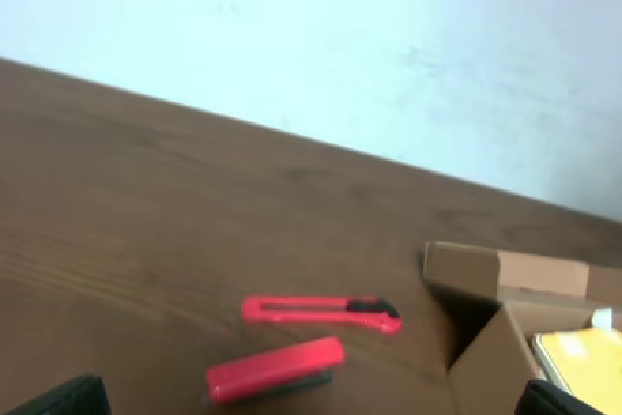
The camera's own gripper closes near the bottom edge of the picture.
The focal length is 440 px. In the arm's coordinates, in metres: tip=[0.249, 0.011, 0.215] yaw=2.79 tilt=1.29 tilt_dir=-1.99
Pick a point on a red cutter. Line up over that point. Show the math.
Red cutter: pixel (368, 312)
Where the gripper would land: below the picture
Gap right in the picture ≈ 0.104 m
Gap up in the picture ≈ 0.212 m
Picture right, in the arm's axes = (cos(yaw), sin(yaw)) = (cos(2.79), sin(2.79)) = (-0.939, 0.344)
Picture up, in the arm's axes = (-sin(yaw), cos(yaw)) = (-0.344, -0.939)
Move = gap right · picture right + gap up · picture up = 0.104 · (-0.939, 0.344) + 0.212 · (-0.344, -0.939) = (-0.171, -0.163) m
New position = tip + move = (0.249, 0.011) + (-0.171, -0.163) = (0.078, -0.152) m
Length of the move = √((-0.171)² + (-0.163)²) = 0.236 m
Already lined up (within 0.02 m)? 0.236 ≥ 0.02, so no
